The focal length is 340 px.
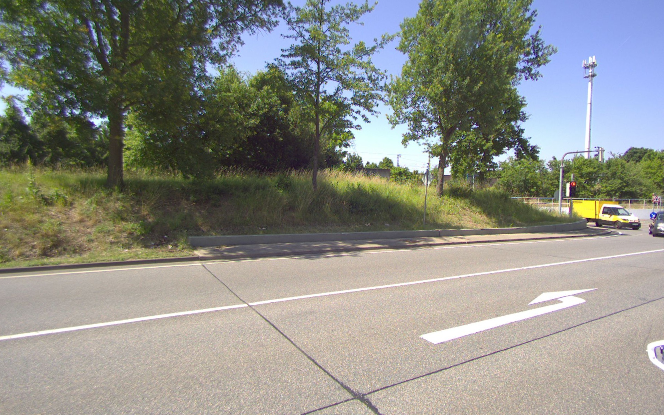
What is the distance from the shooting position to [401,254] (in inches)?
409

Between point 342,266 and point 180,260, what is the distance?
4080mm

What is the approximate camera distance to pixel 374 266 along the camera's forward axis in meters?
8.36

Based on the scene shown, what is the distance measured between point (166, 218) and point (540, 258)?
12.0 meters

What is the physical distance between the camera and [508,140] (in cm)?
3070

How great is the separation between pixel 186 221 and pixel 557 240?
52.2 ft

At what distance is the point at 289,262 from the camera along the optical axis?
28.2 feet

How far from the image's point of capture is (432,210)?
740 inches

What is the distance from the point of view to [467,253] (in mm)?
10902

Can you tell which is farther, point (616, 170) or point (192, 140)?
point (616, 170)

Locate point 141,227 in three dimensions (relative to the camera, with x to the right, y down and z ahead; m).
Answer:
(-6.30, 0.53, 11.13)

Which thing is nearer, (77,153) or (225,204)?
(225,204)

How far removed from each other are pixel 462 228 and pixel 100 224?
14.7 meters

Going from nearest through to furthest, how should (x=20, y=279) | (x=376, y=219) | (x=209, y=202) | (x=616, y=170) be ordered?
1. (x=20, y=279)
2. (x=209, y=202)
3. (x=376, y=219)
4. (x=616, y=170)

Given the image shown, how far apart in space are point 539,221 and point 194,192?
2032 centimetres

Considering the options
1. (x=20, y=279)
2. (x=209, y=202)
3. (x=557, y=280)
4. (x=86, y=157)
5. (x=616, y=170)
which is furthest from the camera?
(x=616, y=170)

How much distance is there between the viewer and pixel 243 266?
26.1 ft

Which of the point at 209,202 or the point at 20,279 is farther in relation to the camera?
the point at 209,202

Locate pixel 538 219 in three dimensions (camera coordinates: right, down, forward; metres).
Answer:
(13.89, 0.60, 23.15)

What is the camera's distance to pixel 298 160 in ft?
87.9

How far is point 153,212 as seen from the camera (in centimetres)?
1206

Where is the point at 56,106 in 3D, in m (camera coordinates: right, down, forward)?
(-7.83, -2.81, 9.61)

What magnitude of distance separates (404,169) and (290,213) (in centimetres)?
6796
